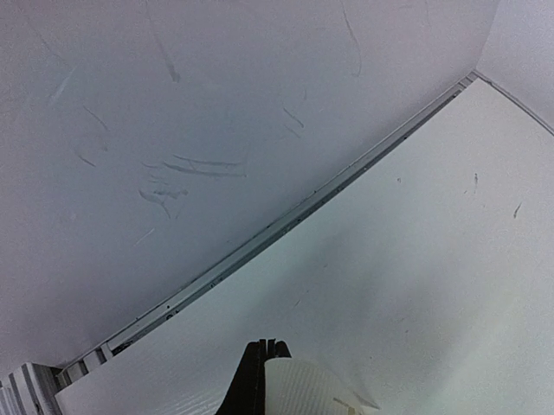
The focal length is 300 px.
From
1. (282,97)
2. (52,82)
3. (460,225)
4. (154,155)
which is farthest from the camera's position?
(460,225)

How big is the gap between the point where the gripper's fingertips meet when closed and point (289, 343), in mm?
144

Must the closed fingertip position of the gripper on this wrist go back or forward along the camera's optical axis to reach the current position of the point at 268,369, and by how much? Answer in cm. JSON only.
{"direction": "back", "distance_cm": 2.0}

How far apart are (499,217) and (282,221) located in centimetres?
23.7

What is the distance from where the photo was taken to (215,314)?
241 mm

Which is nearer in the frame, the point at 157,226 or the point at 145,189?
the point at 145,189

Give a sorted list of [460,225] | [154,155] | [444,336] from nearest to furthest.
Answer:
[154,155] → [444,336] → [460,225]

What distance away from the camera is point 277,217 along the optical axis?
0.293 meters

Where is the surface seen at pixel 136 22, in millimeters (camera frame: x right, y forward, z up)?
(-54, 96, 73)

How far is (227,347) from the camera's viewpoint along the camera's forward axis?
8.88 inches

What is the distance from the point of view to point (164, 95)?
5.11 inches

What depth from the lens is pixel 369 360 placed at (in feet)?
0.676

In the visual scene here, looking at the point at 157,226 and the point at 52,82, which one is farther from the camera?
the point at 157,226

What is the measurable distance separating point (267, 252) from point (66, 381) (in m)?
0.263

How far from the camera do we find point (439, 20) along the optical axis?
228mm

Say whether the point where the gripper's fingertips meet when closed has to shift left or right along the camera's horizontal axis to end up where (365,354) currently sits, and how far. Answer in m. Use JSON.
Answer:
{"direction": "right", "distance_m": 0.078}

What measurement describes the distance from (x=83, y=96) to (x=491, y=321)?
0.335 m

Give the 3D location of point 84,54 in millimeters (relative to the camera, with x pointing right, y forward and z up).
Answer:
(-74, 91, 59)

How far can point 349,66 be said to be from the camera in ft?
0.649

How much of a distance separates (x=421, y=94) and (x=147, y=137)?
12.48 inches

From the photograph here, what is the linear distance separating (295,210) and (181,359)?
0.182 m

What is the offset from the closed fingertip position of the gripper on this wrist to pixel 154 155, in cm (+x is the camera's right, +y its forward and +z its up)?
(-6.3, 5.7, 7.7)

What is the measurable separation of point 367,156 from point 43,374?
1.427ft

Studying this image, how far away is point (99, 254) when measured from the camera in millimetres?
171

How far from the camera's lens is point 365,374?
0.658 ft

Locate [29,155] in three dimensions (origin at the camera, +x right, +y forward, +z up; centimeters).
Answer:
(-10.7, 10.1, 2.1)

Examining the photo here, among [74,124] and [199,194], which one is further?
[199,194]
